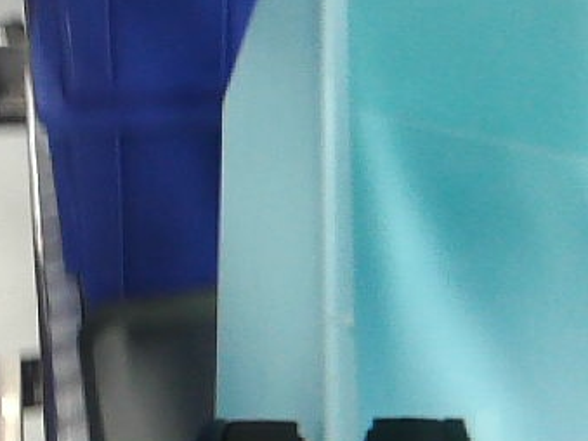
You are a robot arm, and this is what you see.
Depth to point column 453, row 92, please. 25.6 cm.
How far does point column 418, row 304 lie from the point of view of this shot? 23.6 cm.
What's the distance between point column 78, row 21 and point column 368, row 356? 34.3 cm.
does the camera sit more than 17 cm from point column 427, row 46 Yes.
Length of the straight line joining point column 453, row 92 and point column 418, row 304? 6.6 cm.
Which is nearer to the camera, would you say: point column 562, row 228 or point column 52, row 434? Point column 562, row 228.
